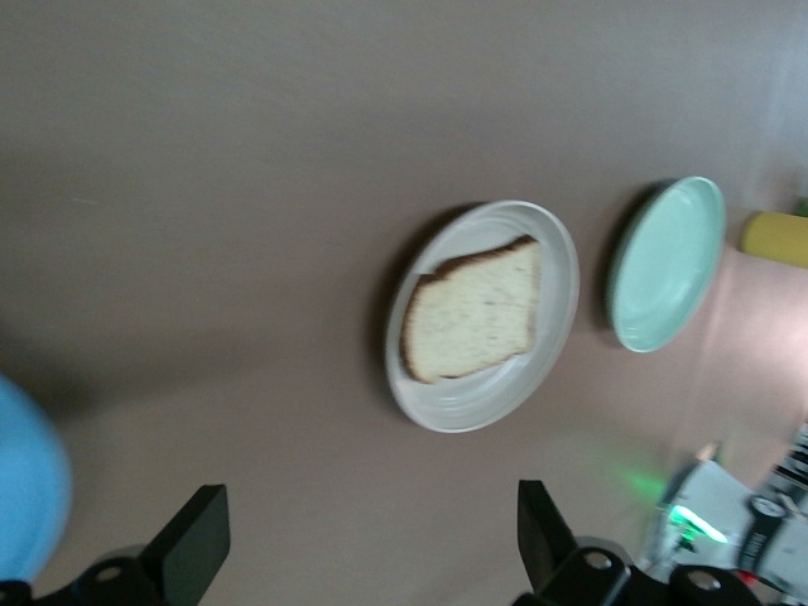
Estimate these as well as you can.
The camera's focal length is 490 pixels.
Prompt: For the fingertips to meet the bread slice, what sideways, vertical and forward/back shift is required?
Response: Right 0.059m, up 0.038m, forward 0.226m.

